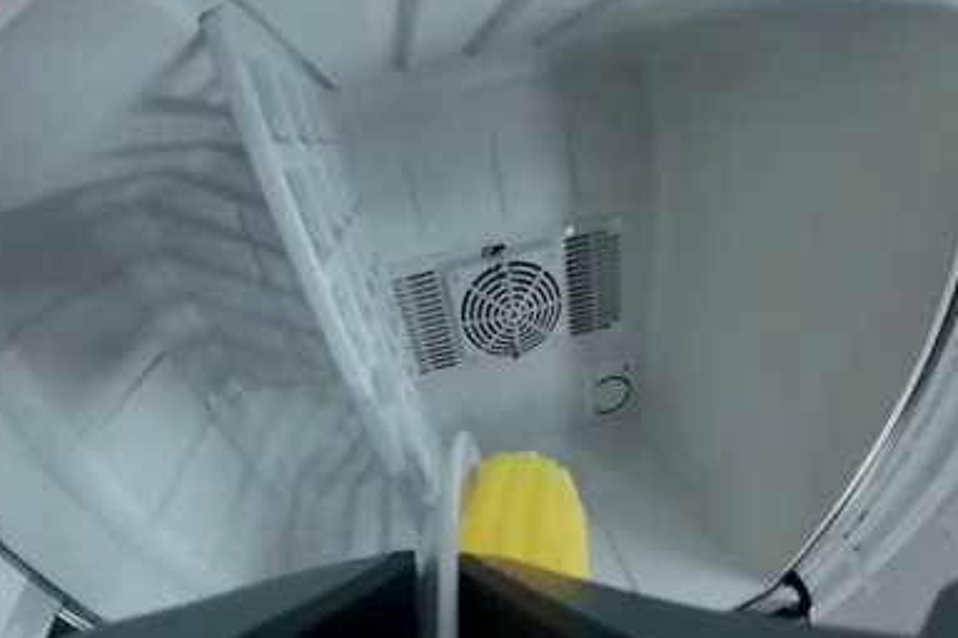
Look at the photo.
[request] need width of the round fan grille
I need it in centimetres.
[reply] 8.2 cm
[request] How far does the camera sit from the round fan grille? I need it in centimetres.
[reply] 28.2 cm
